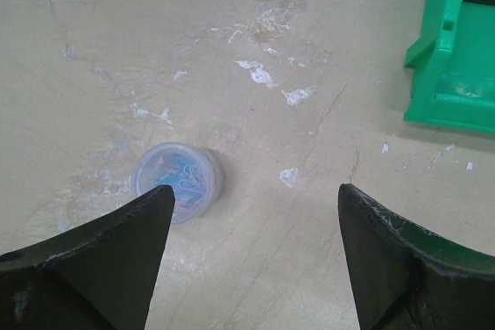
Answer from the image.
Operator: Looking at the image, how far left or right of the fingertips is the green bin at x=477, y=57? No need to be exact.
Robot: right: 7 inches
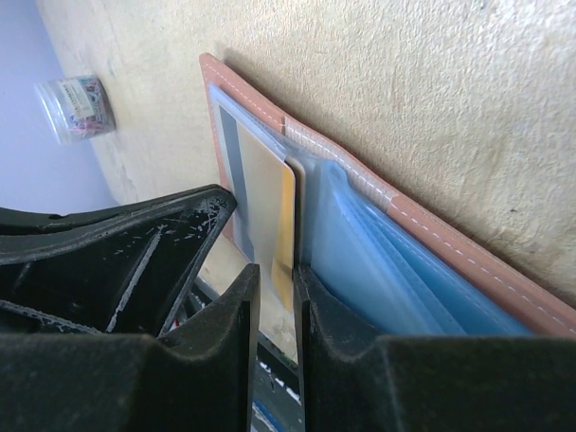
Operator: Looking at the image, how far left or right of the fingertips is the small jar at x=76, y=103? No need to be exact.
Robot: left: 7 inches
